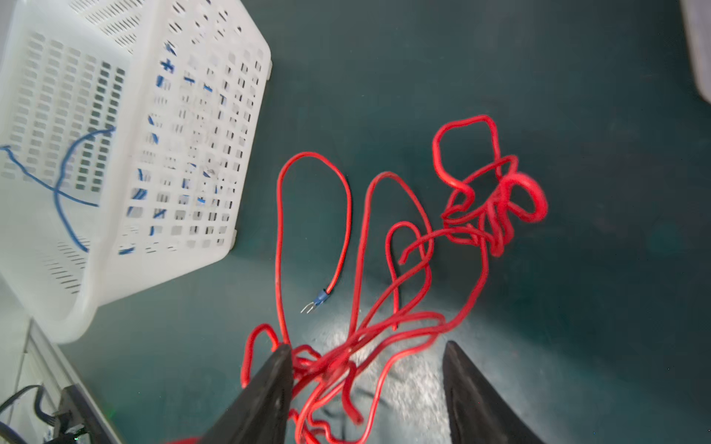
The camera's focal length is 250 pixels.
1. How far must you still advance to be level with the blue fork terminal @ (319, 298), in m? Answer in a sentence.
The axial distance from the jaws to the blue fork terminal @ (319, 298) is 0.079 m.
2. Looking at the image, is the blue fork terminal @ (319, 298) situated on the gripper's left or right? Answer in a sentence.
Relative to the end effector, the blue fork terminal @ (319, 298) falls on the left.
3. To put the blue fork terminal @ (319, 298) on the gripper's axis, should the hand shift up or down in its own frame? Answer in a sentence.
To aim directly at the blue fork terminal @ (319, 298), the end effector must shift, in its own frame, down.
